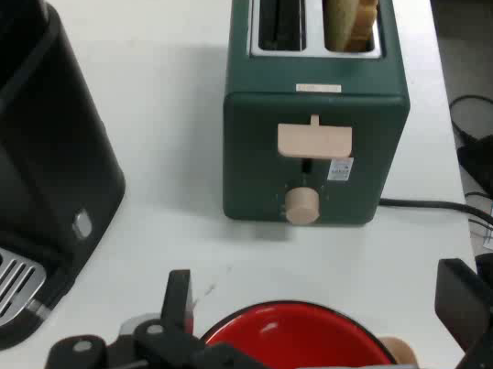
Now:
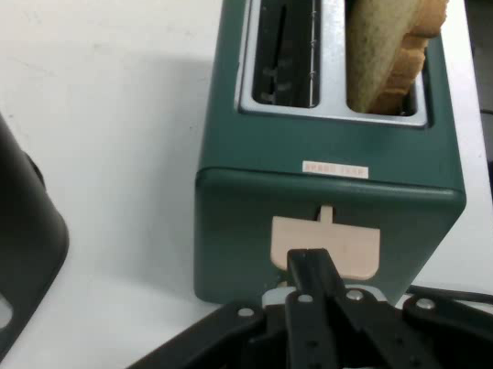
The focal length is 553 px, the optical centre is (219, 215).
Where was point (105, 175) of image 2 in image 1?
[148, 136]
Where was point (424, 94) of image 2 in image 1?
[379, 36]
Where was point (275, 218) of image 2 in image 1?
[280, 124]
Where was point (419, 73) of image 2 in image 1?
[374, 23]
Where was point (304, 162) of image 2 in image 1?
[297, 85]
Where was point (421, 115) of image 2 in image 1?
[378, 50]
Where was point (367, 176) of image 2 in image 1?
[340, 91]
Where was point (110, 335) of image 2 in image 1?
[162, 246]
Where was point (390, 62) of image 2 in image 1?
[354, 17]
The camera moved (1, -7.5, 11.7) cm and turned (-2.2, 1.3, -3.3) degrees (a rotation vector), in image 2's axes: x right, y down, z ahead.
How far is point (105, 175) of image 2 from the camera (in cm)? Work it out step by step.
Same point in image 1: (148, 136)
Lens distortion: small
Without the rotation = (148, 136) rotated by (2.2, -1.3, 3.3) degrees = (140, 110)
Disparity in y = 110 - 175 = -65 px
Pixels from centre = 110 - 215 = -105 px
Depth = (focal length * move down - pixels from centre * move ahead) / disparity = (553 * (-7.5) - (-105) * 11.7) / (-65) = (-4147.5 - (-1228.5)) / (-65) = -2919 / (-65) = 44.9 cm
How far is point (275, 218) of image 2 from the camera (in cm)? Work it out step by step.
Same point in image 1: (280, 124)
Lens distortion: small
Without the rotation = (280, 124) rotated by (2.2, -1.3, 3.3) degrees = (273, 106)
Disparity in y = 106 - 218 = -112 px
Pixels from centre = 106 - 215 = -109 px
Depth = (focal length * move down - pixels from centre * move ahead) / disparity = (553 * (-7.5) - (-109) * 11.7) / (-112) = (-4147.5 - (-1275.3)) / (-112) = -2872.2 / (-112) = 25.6 cm
